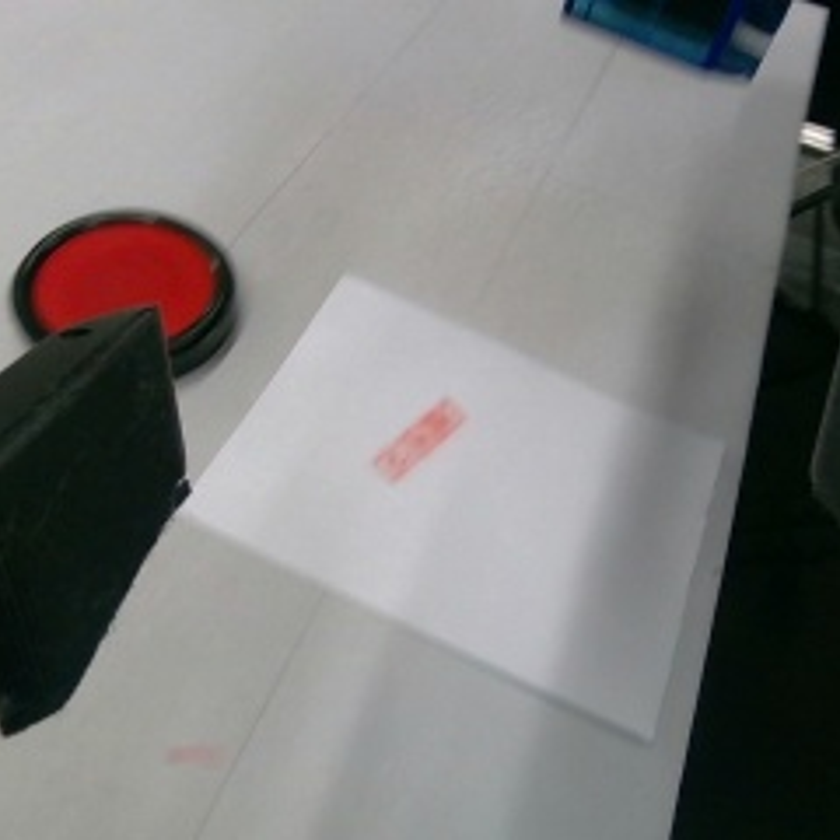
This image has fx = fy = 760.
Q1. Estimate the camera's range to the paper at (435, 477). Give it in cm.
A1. approx. 24 cm

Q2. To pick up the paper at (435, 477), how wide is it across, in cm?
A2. approx. 15 cm

